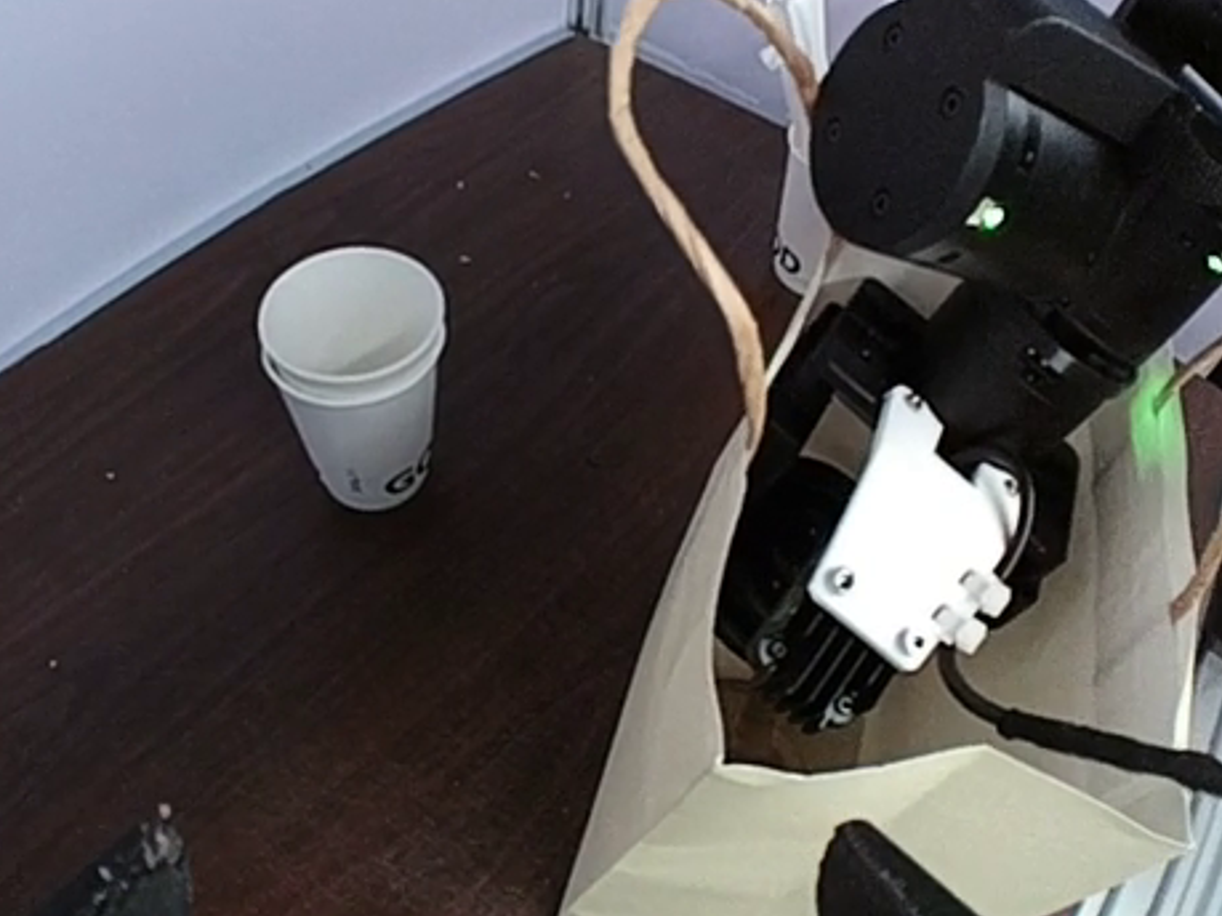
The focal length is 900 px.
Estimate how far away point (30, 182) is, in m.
0.53
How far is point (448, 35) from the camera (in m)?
0.76
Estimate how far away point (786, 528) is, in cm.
24.5
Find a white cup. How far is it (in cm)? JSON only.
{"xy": [355, 318], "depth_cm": 44.6}
